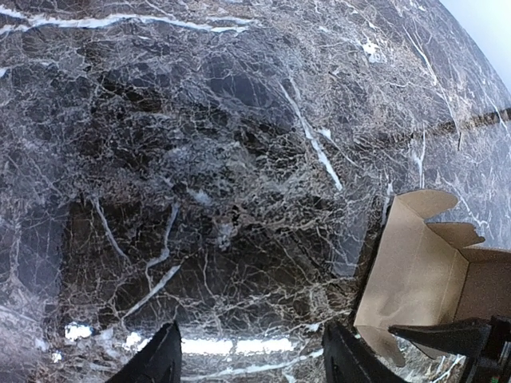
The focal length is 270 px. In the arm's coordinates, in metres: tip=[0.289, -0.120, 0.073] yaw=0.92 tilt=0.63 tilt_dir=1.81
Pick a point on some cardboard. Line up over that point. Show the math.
Cardboard: pixel (432, 278)
Where the gripper would land: (209, 292)
Error right in the picture ≈ 0.231 m
Error up in the picture ≈ -0.033 m, ignoring height (the point only appears above the landing spot because of the viewpoint)
Picture right, in the arm's axes = (cos(yaw), sin(yaw)) = (cos(0.92), sin(0.92)) = (0.606, 0.796)
Picture up, in the arm's axes = (-sin(yaw), cos(yaw)) = (-0.796, 0.606)
Move = error right · picture right + error up · picture up = 0.231 · (0.606, 0.796) + (-0.033) · (-0.796, 0.606) = (0.166, 0.164) m
Goal = tip + move = (0.289, -0.120) + (0.166, 0.164) = (0.455, 0.044) m
Distance to move = √(0.166² + 0.164²) = 0.233 m
Already lined up (within 0.02 m)? 0.233 ≥ 0.02, so no
